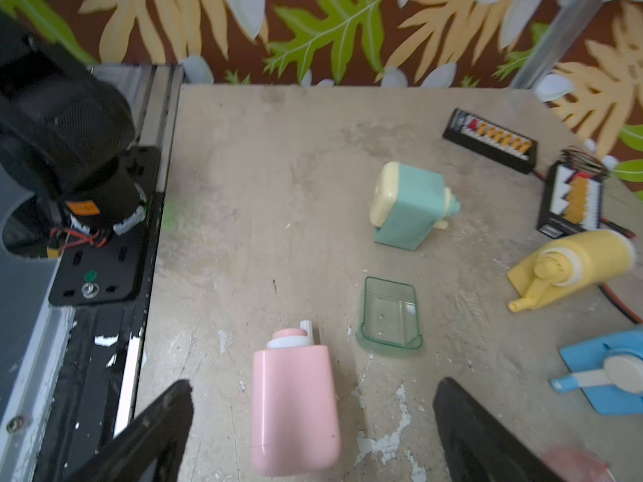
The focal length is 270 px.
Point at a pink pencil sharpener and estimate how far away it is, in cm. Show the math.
Position in the image: (293, 404)
Edge pixels: (252, 401), (336, 395)
Span in the image = sqrt((336 - 252)^2 + (401 - 395)^2) = 84 px
True span ≈ 5.2 cm
Distance from the camera = focal length * true span / span in the image = 270 * 5.2 / 84 = 16.7 cm
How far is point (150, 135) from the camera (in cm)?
37.8
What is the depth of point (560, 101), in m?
0.569
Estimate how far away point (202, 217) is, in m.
0.321
